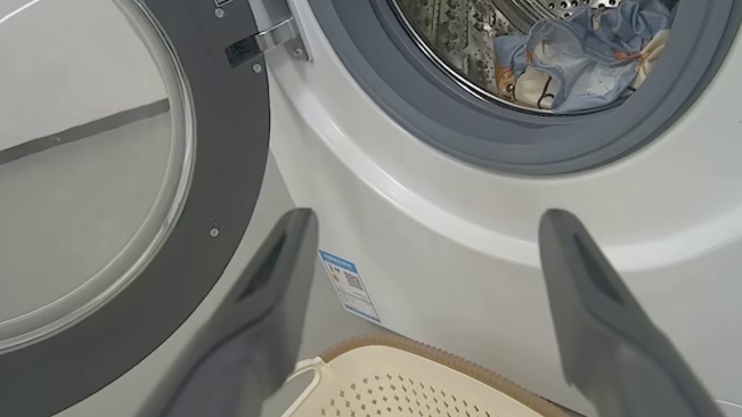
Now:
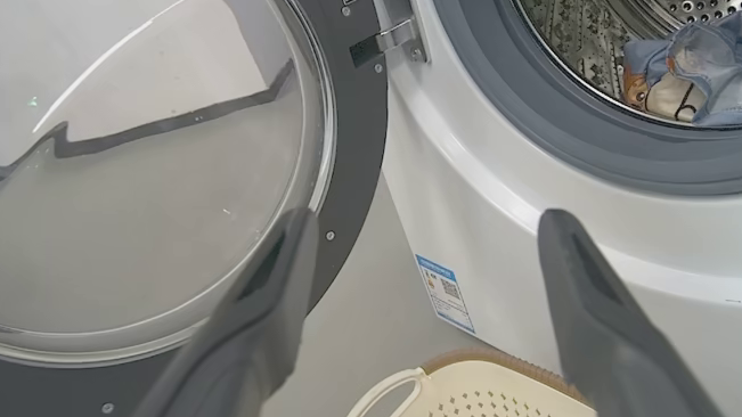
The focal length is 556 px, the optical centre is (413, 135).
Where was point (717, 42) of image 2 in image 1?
[569, 36]
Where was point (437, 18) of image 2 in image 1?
[313, 18]
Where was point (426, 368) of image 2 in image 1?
[325, 356]
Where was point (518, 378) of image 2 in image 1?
[419, 361]
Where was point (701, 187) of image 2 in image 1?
[552, 167]
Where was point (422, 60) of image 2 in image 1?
[304, 59]
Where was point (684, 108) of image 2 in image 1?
[545, 97]
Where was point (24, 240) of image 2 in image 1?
out of view
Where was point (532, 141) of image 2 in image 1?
[410, 133]
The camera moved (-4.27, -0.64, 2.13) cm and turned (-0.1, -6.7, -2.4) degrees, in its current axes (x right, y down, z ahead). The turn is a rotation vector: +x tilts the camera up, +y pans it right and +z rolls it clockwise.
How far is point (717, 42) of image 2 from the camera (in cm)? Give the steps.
In image 1: (569, 36)
Lens distortion: small
Corrected for the turn = (569, 36) rotated by (0.1, 6.7, 2.4) degrees = (646, 39)
Disparity in x = 646 - 717 = -71 px
Pixels from centre = 646 - 413 = 233 px
Depth = (focal length · move right - pixels from centre · move ahead) / disparity = (556 · (-4.27) - 233 · 2.13) / (-71) = (-2374.12 - 496.29) / (-71) = -2870.41 / (-71) = 40.4 cm
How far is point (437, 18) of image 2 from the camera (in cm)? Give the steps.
In image 1: (313, 18)
Lens distortion: small
Corrected for the turn = (313, 18) rotated by (0.1, 6.7, 2.4) degrees = (384, 16)
Disparity in x = 384 - 437 = -53 px
Pixels from centre = 384 - 413 = -29 px
Depth = (focal length · move right - pixels from centre · move ahead) / disparity = (556 · (-4.27) - (-29) · 2.13) / (-53) = (-2374.12 - (-61.77)) / (-53) = -2312.35 / (-53) = 43.6 cm
